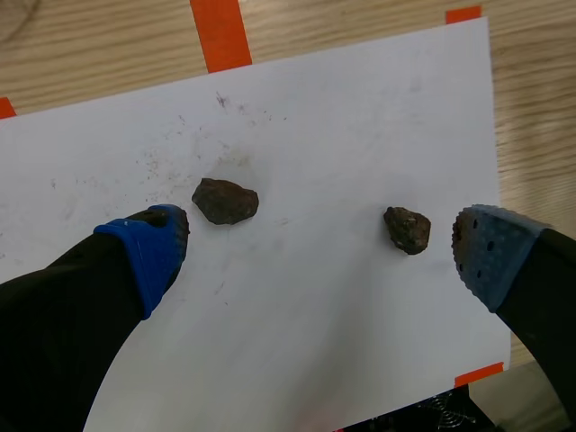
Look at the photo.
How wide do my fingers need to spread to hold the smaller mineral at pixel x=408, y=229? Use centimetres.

2.0cm

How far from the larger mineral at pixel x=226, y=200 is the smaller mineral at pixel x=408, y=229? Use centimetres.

8.7cm

